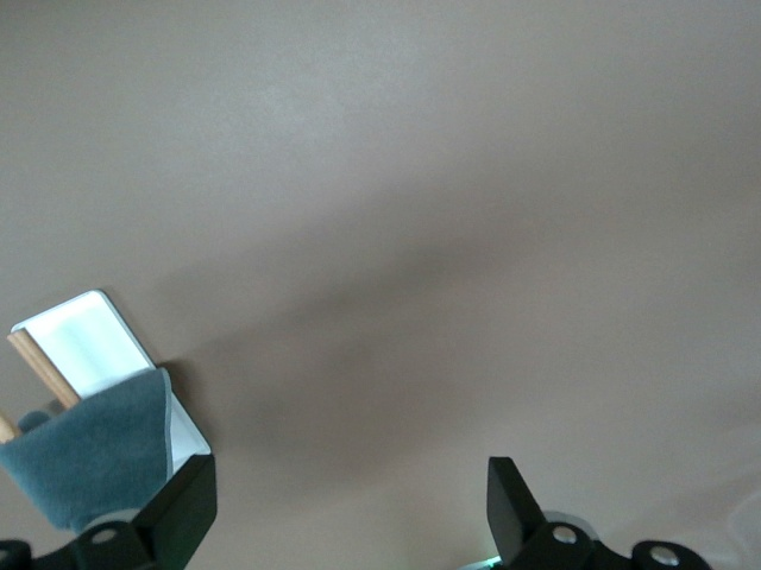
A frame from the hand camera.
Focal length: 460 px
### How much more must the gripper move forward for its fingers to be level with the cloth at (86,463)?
The cloth at (86,463): 0.239 meters.

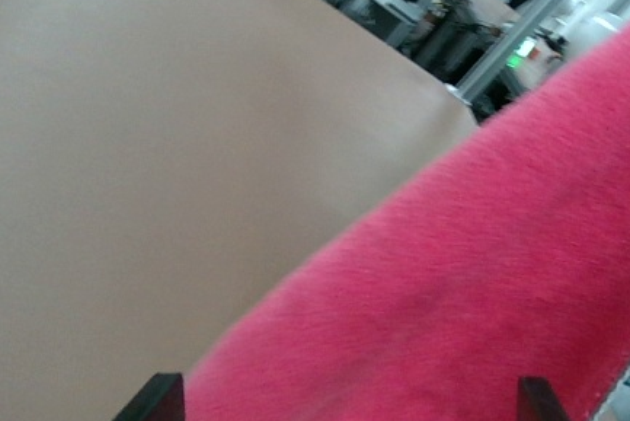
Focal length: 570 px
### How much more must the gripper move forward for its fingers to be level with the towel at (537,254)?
The towel at (537,254): 0.053 meters.

